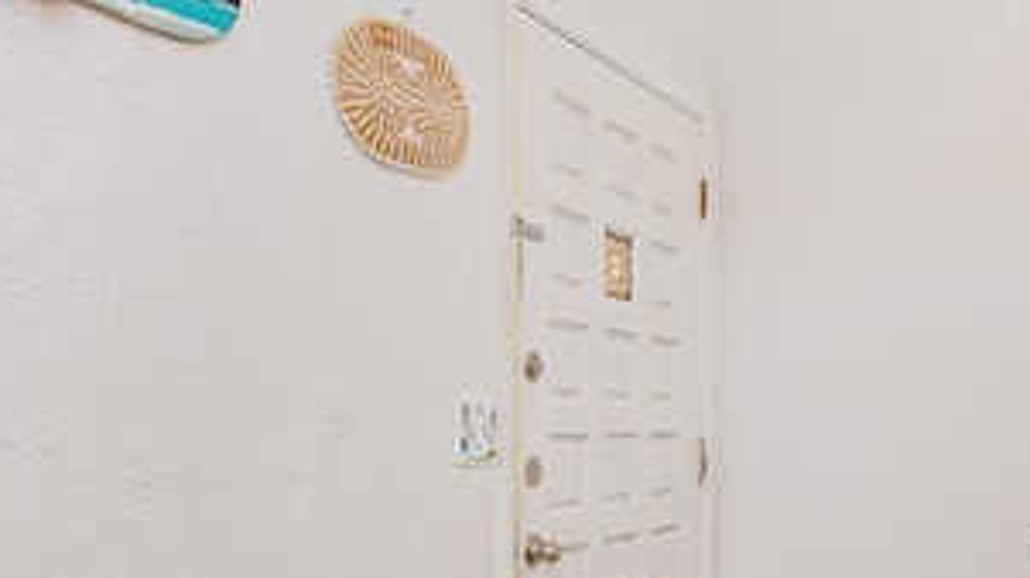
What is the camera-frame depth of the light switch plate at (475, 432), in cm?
187.2
